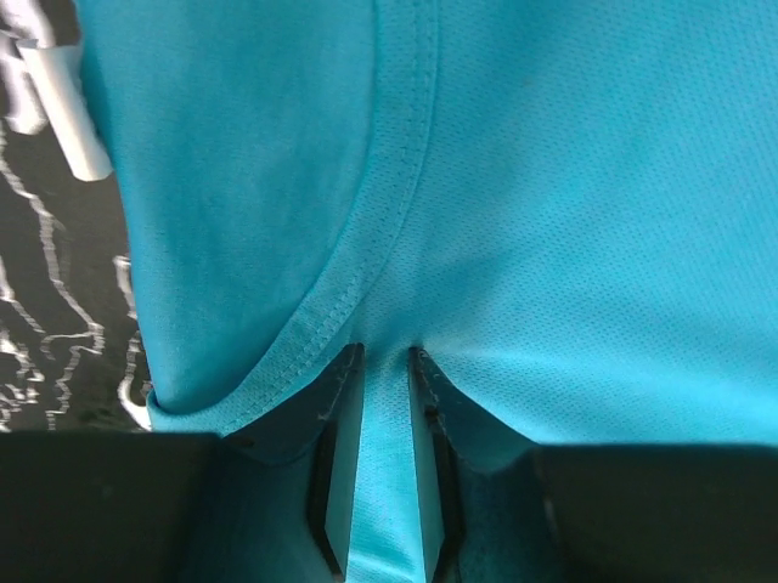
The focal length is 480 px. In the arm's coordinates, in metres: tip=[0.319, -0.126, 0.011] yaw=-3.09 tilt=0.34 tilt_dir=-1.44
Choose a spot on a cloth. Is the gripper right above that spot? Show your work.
Cloth: at (523, 188)
Where the gripper would land: (384, 357)
Error right in the picture ≈ 0.035 m
Error up in the picture ≈ 0.055 m
Picture right, in the arm's axes = (cos(yaw), sin(yaw)) = (cos(-3.09), sin(-3.09)) = (-0.999, -0.052)
Picture up, in the arm's axes = (-sin(yaw), cos(yaw)) = (0.052, -0.999)
Move = error right × picture right + error up × picture up = 0.035 × (-0.999, -0.052) + 0.055 × (0.052, -0.999) = (-0.032, -0.057) m
New position = tip + move = (0.319, -0.126) + (-0.032, -0.057) = (0.287, -0.183) m
Length of the move = √((-0.032)² + (-0.057)²) = 0.065 m
Lined up (within 0.02 m)? 0.065 ≥ 0.02, so no
